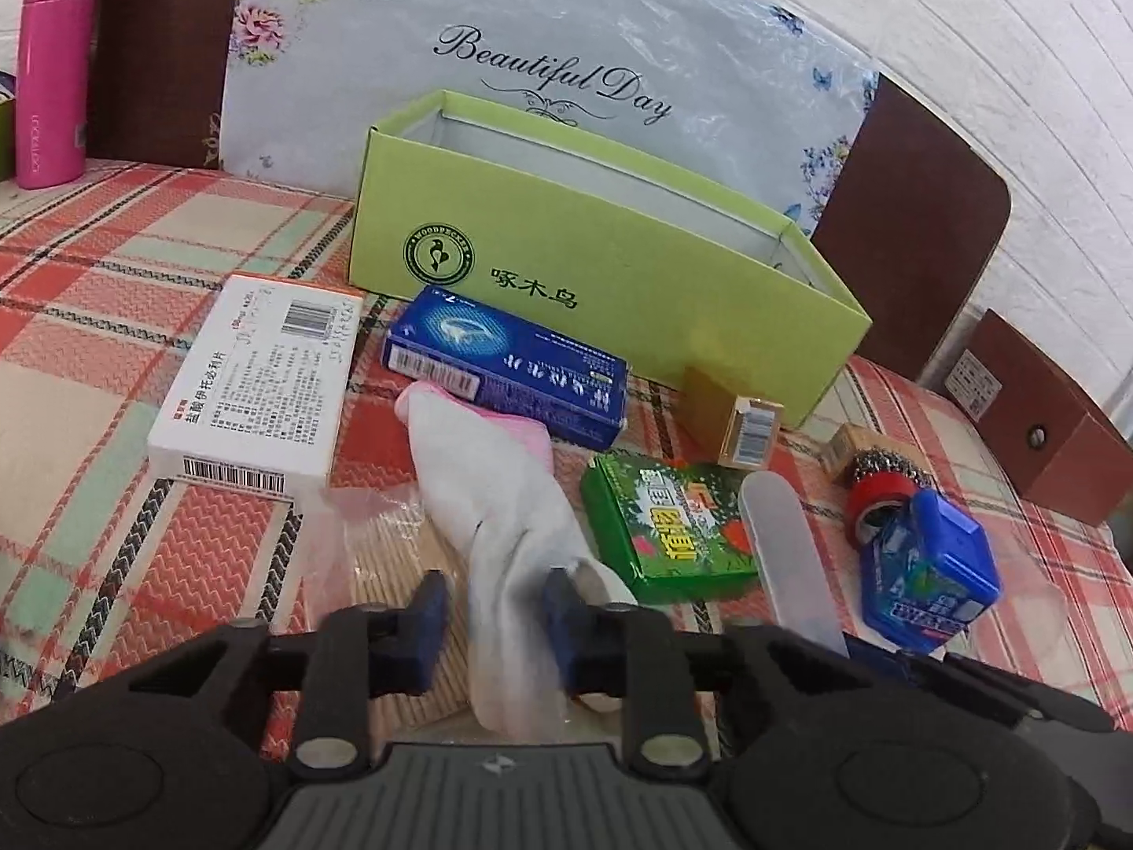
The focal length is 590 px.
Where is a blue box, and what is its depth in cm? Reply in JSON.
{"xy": [503, 364], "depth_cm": 25.6}
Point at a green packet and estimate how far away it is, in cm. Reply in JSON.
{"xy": [669, 527], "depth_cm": 21.0}
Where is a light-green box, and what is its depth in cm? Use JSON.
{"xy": [586, 236], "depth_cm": 26.5}
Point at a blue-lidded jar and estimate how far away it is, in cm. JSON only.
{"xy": [927, 573], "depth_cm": 20.2}
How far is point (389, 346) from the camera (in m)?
0.250
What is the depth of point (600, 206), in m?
0.254
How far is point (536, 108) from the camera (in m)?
0.370
